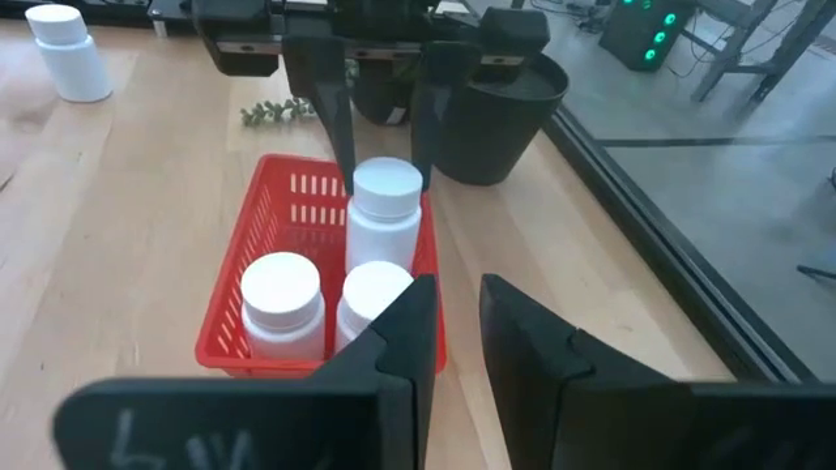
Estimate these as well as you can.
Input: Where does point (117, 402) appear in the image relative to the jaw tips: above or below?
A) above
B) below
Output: B
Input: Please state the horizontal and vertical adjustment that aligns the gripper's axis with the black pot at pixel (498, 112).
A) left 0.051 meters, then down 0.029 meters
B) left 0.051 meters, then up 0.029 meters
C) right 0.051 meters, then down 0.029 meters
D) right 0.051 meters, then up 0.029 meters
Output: D
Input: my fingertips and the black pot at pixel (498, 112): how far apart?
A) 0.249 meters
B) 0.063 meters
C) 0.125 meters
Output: A
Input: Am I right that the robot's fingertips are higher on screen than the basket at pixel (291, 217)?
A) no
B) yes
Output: A
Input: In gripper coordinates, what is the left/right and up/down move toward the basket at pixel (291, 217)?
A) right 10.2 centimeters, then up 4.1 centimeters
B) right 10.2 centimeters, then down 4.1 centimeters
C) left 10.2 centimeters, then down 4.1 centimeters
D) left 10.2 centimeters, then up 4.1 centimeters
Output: C
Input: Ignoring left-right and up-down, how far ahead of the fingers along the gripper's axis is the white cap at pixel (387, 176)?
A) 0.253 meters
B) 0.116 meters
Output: B
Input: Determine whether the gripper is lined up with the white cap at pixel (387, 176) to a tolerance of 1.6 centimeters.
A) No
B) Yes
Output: A
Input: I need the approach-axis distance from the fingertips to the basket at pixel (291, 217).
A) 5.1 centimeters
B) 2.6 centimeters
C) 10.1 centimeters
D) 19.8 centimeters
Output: D
